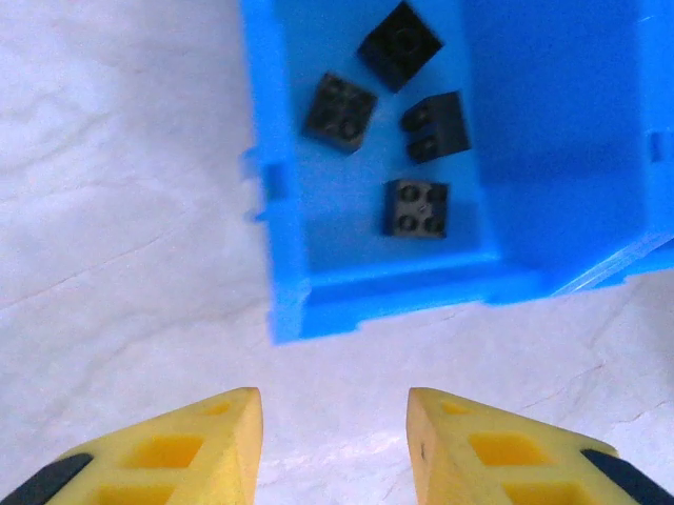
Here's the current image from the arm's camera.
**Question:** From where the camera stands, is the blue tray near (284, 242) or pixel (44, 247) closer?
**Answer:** the blue tray near (284, 242)

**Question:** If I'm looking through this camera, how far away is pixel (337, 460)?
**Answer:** 0.252 m

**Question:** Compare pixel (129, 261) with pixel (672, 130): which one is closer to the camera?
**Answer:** pixel (672, 130)

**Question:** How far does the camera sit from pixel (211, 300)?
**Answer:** 0.229 m

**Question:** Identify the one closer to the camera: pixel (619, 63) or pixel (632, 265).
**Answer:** pixel (619, 63)

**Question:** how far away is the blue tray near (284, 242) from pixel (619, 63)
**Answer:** 0.144 m

